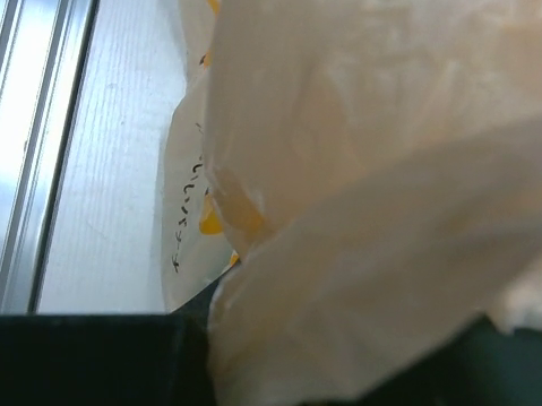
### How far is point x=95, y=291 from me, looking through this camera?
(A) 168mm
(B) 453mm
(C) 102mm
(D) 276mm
(D) 276mm

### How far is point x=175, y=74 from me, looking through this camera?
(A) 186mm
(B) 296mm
(B) 296mm

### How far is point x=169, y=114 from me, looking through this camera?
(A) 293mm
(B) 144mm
(A) 293mm

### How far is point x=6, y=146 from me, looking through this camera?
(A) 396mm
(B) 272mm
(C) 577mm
(B) 272mm

